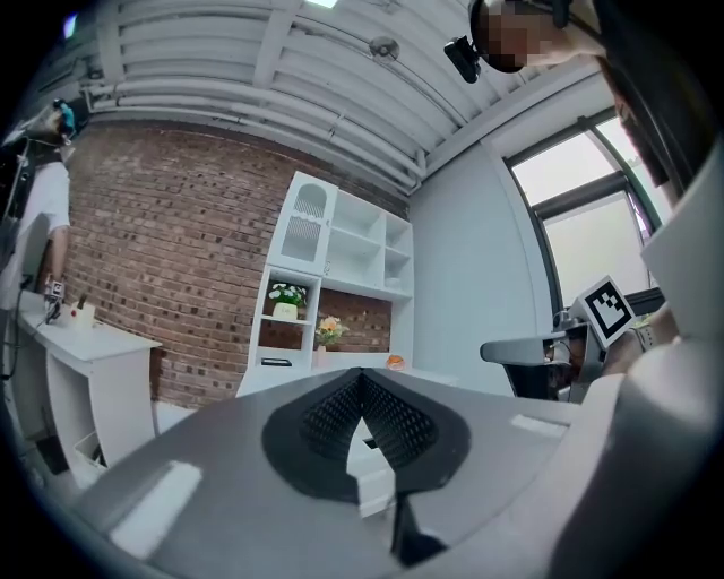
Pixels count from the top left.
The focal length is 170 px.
How far away does the spot at pixel (384, 348) sit from the point where this was shot? In metres, please.
1.416
Need depth of the spot at pixel (291, 297) from the camera. In metres, please.
0.848
what's the real distance the spot at pixel (458, 230) to the spot at pixel (384, 348)
In metres, please.
1.219
What's the camera depth reading for the spot at pixel (330, 276)? In metres, please.
0.954
